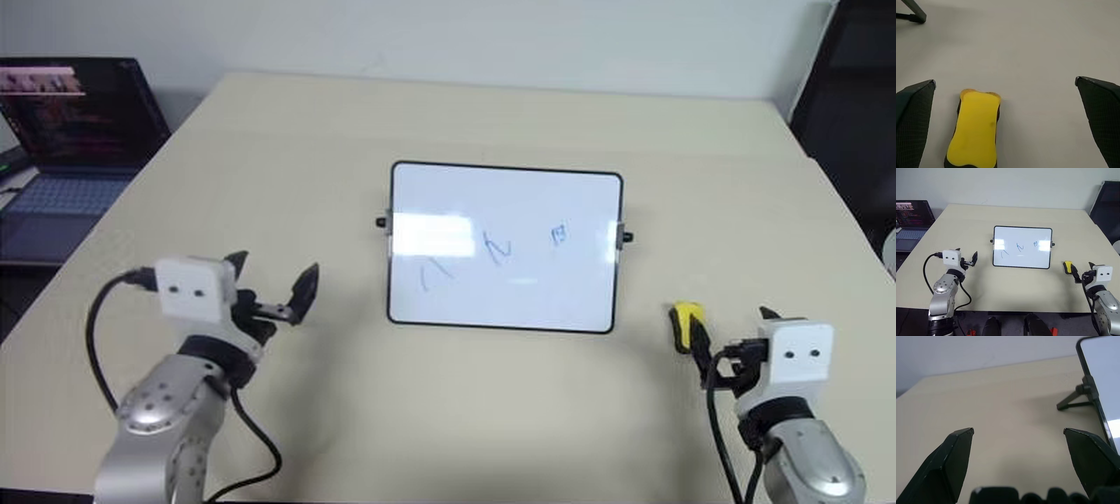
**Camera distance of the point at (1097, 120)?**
9.1 centimetres.

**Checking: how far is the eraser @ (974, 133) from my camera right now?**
15.5 centimetres.

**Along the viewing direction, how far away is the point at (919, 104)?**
7.8 centimetres.

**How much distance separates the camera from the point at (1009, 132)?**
18.4 centimetres.

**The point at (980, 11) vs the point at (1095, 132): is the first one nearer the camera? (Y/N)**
N.

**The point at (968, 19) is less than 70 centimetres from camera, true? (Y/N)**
Y.

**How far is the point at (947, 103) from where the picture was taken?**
19.4 centimetres.

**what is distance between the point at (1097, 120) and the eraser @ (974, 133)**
9.1 centimetres.

